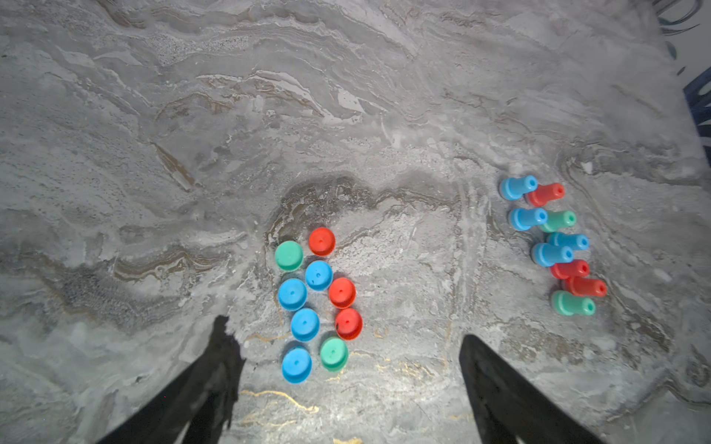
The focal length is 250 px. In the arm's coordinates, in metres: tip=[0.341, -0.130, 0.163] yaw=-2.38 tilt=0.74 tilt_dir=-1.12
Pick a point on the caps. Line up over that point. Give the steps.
Caps: pixel (305, 324)
Where the gripper would land: (307, 303)
Error right in the image ~ -0.002 m
Error up in the image ~ -0.016 m
Image right, in the arm's axes = (cos(yaw), sin(yaw)) = (cos(-2.38), sin(-2.38)) = (-0.724, -0.690)
Image up, in the arm's axes = (-sin(yaw), cos(yaw)) = (0.690, -0.724)
Move = error right * image right + error up * image up = -0.002 * (-0.724, -0.690) + (-0.016) * (0.690, -0.724) = (-0.010, 0.013) m
New position = tip + move = (0.341, -0.130) + (-0.010, 0.013) = (0.331, -0.117) m
Distance to move = sqrt((-0.010)**2 + 0.013**2) = 0.016 m
Already lined up (within 0.02 m)? 0.016 < 0.02, so yes
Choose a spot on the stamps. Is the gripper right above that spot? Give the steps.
Stamps: pixel (551, 252)
Where the gripper would land: (307, 303)
Error right in the image ~ 0.271 m
Error up in the image ~ 0.047 m
Image right, in the arm's axes = (cos(yaw), sin(yaw)) = (cos(-2.38), sin(-2.38)) = (-0.724, -0.690)
Image up, in the arm's axes = (-sin(yaw), cos(yaw)) = (0.690, -0.724)
Move = error right * image right + error up * image up = 0.271 * (-0.724, -0.690) + 0.047 * (0.690, -0.724) = (-0.164, -0.221) m
New position = tip + move = (0.341, -0.130) + (-0.164, -0.221) = (0.177, -0.351) m
Distance to move = sqrt((-0.164)**2 + (-0.221)**2) = 0.275 m
Lined up (within 0.02 m)? 0.275 >= 0.02, so no
